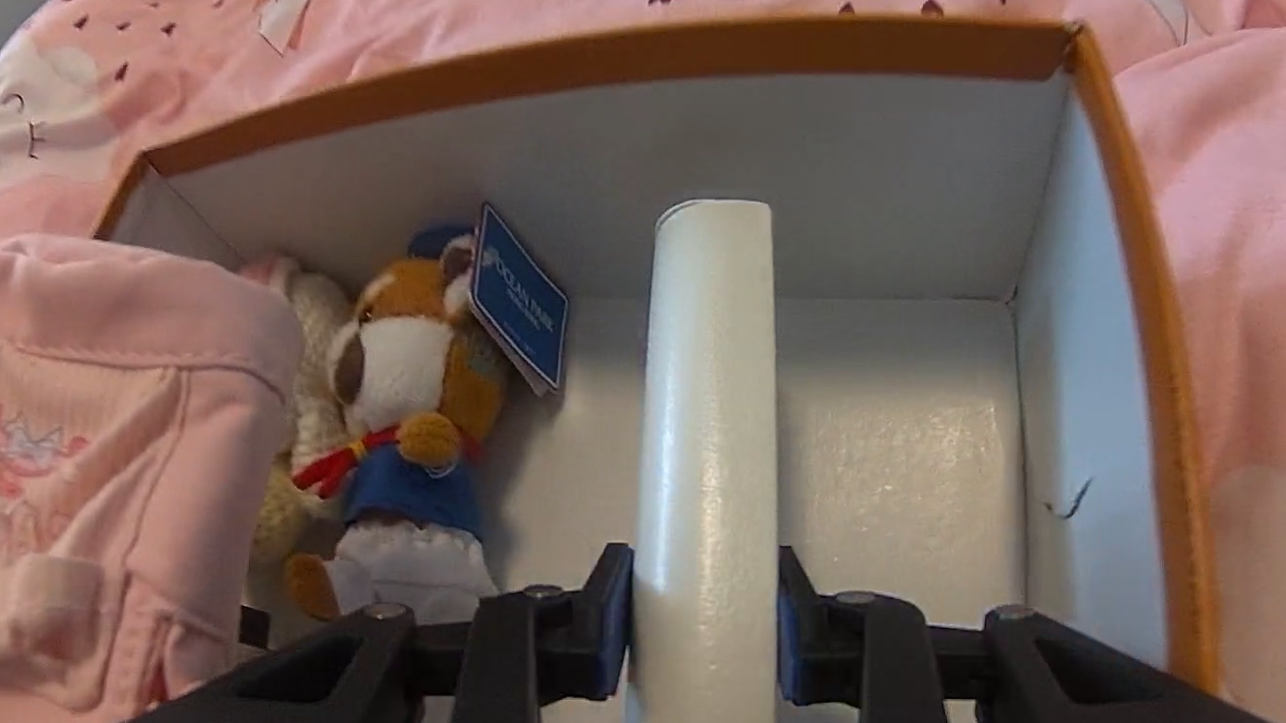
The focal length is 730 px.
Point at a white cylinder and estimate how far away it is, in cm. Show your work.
Position in the image: (708, 417)
Endpoints: (639, 474), (777, 475)
Span in pixels = √((777 − 639)² + (475 − 474)²) = 138 px
Actual span ≈ 2.5 cm
Depth = focal length × actual span / span in pixels = 730 × 2.5 / 138 = 13.2 cm
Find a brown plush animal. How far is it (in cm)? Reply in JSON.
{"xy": [414, 406], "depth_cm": 19.4}
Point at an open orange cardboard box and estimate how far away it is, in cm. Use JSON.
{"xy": [1141, 244], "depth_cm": 11.8}
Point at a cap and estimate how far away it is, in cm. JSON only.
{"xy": [84, 437], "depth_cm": 8.2}
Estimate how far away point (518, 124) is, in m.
0.183
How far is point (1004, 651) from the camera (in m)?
0.078
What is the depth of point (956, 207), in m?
0.192
